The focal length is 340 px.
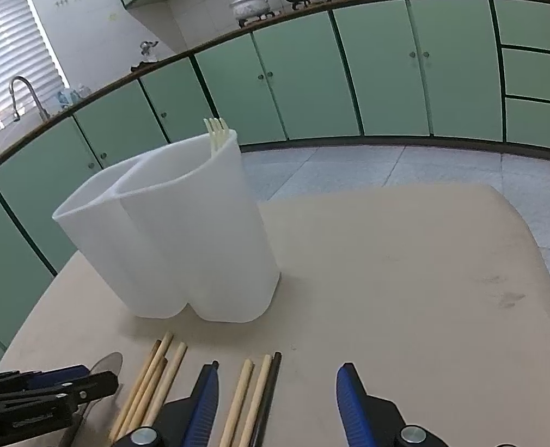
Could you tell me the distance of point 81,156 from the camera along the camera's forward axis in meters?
1.336

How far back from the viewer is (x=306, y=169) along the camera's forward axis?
163.0 cm

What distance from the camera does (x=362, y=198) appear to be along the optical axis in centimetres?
31.8

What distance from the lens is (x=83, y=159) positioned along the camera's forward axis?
4.409 feet

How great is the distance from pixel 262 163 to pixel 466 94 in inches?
44.83

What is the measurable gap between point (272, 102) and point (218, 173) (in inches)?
69.27

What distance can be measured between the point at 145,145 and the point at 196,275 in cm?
162.2

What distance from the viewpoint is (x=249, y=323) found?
8.97 inches

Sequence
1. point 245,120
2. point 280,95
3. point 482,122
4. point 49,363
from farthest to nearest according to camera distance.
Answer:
point 245,120 → point 280,95 → point 482,122 → point 49,363

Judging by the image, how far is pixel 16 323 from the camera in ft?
3.636

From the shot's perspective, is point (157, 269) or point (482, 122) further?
point (482, 122)

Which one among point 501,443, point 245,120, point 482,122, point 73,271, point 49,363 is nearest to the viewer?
point 501,443

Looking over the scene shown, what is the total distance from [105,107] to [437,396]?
5.590 ft

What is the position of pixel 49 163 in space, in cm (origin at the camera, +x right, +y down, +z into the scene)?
(-97.6, -31.0, 121.7)

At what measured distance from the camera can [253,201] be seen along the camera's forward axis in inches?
8.51

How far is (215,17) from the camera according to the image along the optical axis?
214.2cm

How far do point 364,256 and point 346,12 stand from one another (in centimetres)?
145.2

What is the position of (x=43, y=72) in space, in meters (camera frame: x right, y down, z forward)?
(-1.381, -1.003, 1.532)

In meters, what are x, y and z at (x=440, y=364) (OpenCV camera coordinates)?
(0.091, 0.074, 0.155)

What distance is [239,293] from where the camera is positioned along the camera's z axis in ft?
0.702

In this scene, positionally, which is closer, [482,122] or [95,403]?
[95,403]

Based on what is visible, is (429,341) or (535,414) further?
(429,341)

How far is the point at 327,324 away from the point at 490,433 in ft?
0.401
